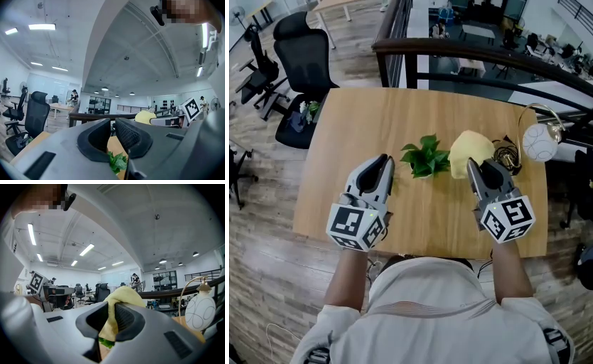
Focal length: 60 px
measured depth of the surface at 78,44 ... 2.17 meters
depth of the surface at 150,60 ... 2.65 meters
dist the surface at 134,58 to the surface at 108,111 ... 6.89 meters
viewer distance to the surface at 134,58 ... 2.78 meters
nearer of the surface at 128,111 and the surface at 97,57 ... the surface at 97,57
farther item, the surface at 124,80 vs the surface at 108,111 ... the surface at 108,111
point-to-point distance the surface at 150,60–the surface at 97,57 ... 2.88 meters
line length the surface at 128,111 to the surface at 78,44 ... 7.71 meters
